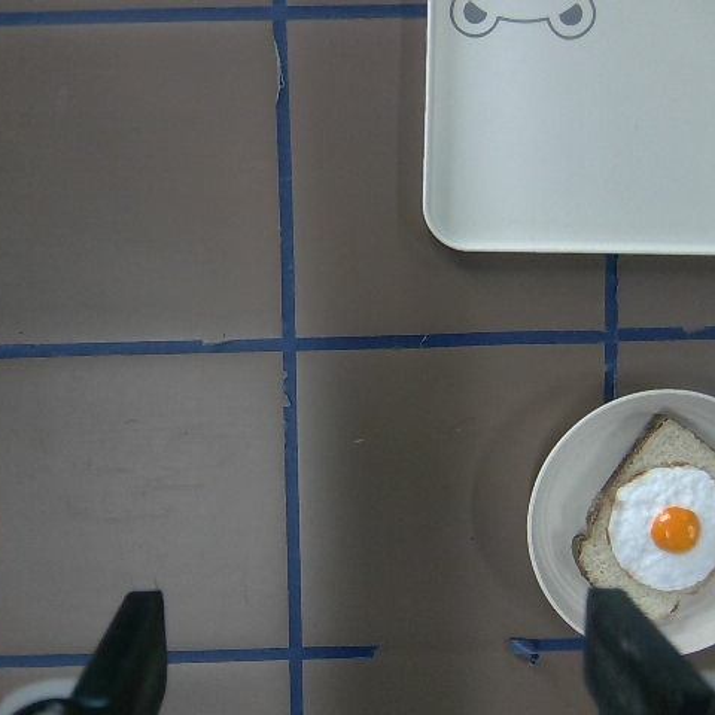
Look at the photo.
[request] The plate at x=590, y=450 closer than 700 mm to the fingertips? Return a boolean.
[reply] True
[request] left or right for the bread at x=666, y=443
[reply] right
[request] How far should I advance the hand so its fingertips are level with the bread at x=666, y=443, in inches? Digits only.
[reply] 13.4
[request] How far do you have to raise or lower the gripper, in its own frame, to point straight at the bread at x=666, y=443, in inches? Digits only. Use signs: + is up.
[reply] -1.6
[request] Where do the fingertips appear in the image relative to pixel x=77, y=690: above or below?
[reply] Above
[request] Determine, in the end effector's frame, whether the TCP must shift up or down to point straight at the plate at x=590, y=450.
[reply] down
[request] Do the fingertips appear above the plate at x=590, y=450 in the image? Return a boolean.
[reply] False
